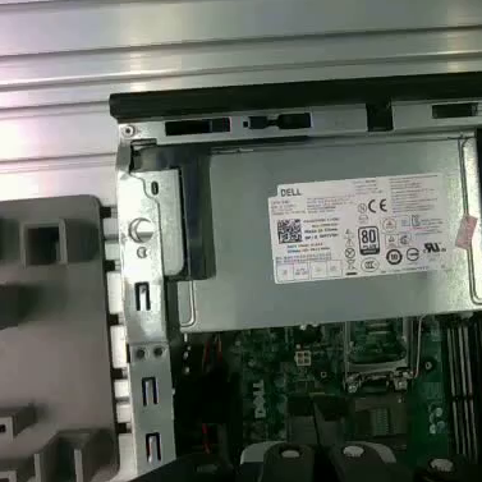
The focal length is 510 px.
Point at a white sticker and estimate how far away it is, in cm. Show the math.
Position in the image: (356, 228)
Edge pixels: (271, 235), (445, 221)
Span in pixels = √((445 − 271)² + (235 − 221)²) = 175 px
Physical span ≈ 7.6 cm
Depth = focal length × physical span ÷ span in pixels = 510 × 7.6 ÷ 175 = 22.1 cm
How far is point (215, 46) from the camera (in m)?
0.386
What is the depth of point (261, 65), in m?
0.386
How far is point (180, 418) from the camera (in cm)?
21.1
